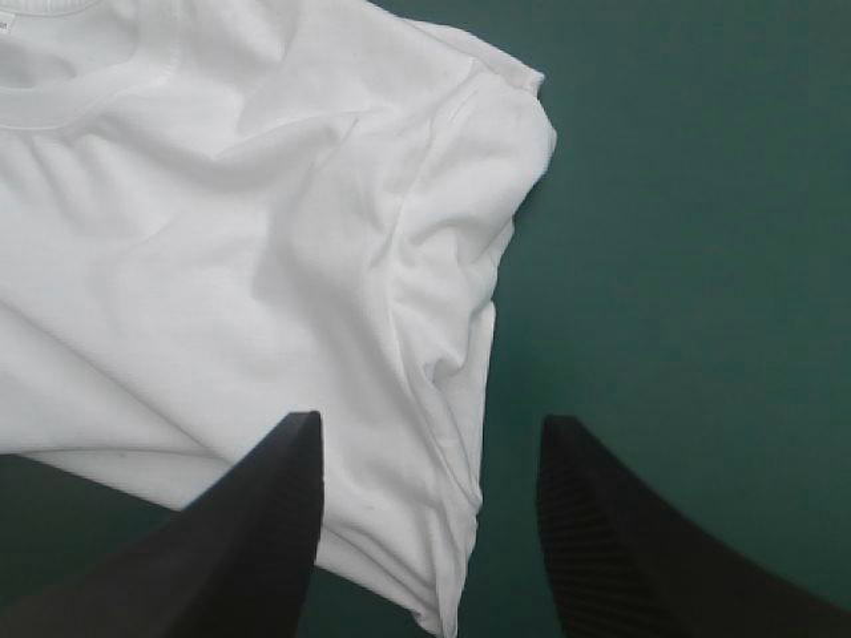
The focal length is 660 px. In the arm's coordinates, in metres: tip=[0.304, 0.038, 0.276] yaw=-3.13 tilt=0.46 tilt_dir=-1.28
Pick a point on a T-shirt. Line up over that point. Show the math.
T-shirt: at (261, 196)
Where the gripper would land: (478, 387)
Offset right in the picture: about -0.108 m
Offset up in the picture: about 0.091 m
Picture right, in the arm's axes = (cos(yaw), sin(yaw)) = (cos(-3.13), sin(-3.13)) = (-1.000, -0.012)
Picture up, in the arm's axes = (-sin(yaw), cos(yaw)) = (0.012, -1.000)
Move = offset right * picture right + offset up * picture up = -0.108 * (-1.000, -0.012) + 0.091 * (0.012, -1.000) = (0.109, -0.090) m
New position = tip + move = (0.304, 0.038) + (0.109, -0.090) = (0.413, -0.052) m
Length of the move = sqrt(0.109^2 + (-0.090)^2) = 0.141 m
Lined up already (within 0.02 m)? 0.141 >= 0.02, so no
